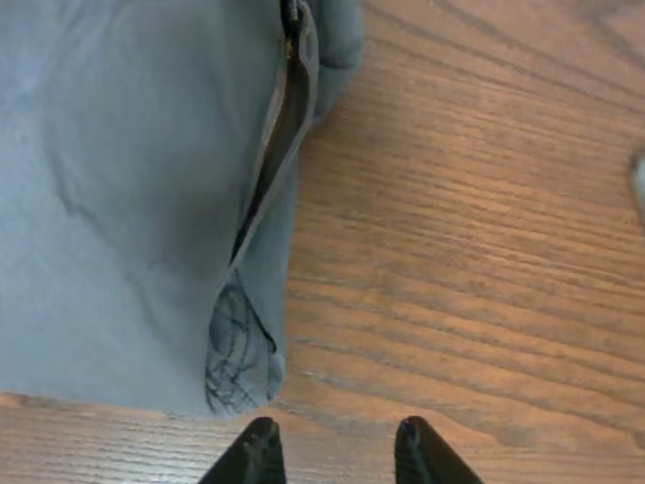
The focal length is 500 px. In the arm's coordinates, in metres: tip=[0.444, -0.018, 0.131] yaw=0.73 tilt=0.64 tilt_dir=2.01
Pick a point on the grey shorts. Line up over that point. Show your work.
Grey shorts: pixel (50, 193)
Spot straight below the gripper: (279, 387)
Error right in the picture ≈ -0.080 m
Error up in the picture ≈ 0.066 m
Picture right, in the arm's axes = (cos(yaw), sin(yaw)) = (cos(0.73), sin(0.73)) = (0.745, 0.667)
Picture up, in the arm's axes = (-sin(yaw), cos(yaw)) = (-0.667, 0.745)
Move = error right × picture right + error up × picture up = -0.080 × (0.745, 0.667) + 0.066 × (-0.667, 0.745) = (-0.104, -0.004) m
New position = tip + move = (0.444, -0.018) + (-0.104, -0.004) = (0.340, -0.022) m
Distance to move = √((-0.104)² + (-0.004)²) = 0.104 m
Lined up before moving (within 0.02 m)? 0.104 ≥ 0.02, so no
